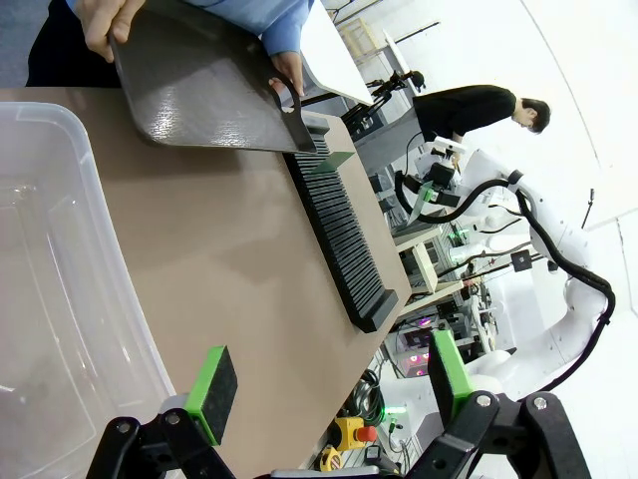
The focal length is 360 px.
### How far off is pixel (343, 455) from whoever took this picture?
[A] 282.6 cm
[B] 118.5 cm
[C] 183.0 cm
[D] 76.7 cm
D

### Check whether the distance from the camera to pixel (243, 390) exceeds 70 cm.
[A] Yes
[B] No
B

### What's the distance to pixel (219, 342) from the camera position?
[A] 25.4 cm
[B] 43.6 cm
B

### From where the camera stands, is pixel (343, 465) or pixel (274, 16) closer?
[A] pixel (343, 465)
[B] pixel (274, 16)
B

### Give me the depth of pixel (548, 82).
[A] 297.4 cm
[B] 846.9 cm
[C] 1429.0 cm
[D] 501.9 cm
A

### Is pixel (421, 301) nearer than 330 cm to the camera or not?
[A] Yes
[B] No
A

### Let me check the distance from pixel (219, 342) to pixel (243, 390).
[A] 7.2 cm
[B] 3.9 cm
A

